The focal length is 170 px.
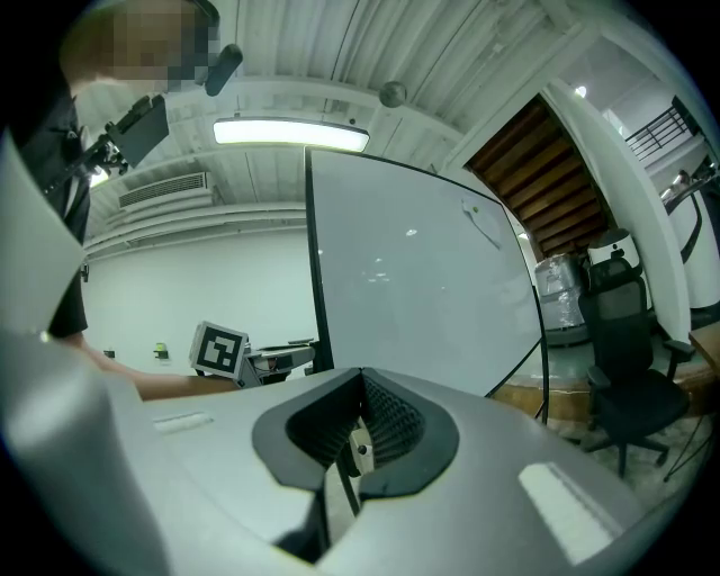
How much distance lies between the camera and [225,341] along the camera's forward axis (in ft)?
0.603

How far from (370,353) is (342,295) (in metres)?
0.140

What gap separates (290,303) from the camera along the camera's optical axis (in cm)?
206.5

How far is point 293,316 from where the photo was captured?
203.4 centimetres

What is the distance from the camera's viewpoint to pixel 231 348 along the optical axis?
0.186 metres

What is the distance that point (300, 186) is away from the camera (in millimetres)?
1925

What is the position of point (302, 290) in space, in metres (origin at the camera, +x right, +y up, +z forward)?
(-0.774, -0.073, 2.152)

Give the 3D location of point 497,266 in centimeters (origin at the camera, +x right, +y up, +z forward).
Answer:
(60.5, 8.5, 63.4)

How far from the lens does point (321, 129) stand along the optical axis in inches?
38.85

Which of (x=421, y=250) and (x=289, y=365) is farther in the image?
(x=421, y=250)

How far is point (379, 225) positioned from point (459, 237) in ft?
1.111

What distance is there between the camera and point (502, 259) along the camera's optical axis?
2.187ft

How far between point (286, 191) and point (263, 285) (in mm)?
1256

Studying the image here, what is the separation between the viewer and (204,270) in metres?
1.786

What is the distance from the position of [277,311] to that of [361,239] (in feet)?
6.363

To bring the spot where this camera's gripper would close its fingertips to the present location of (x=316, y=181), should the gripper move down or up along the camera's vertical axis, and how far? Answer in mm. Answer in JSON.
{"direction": "up", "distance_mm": 339}

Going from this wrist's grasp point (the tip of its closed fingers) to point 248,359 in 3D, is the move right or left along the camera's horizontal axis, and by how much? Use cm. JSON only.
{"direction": "left", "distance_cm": 15.3}

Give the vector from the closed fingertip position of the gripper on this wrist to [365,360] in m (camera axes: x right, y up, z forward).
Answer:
(0.015, -0.106, 0.234)

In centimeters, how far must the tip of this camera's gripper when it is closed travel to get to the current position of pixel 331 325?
23.9

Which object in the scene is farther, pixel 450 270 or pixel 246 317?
pixel 246 317

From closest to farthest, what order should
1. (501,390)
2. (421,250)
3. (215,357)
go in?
1. (215,357)
2. (421,250)
3. (501,390)

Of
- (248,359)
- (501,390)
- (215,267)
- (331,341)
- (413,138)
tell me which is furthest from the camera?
(215,267)

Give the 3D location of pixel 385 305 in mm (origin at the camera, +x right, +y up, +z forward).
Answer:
(56, -47, 394)

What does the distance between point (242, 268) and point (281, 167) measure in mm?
1347

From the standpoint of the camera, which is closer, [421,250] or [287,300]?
[421,250]

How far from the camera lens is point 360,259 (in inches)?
15.91

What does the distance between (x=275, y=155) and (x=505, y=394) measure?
331.5 cm
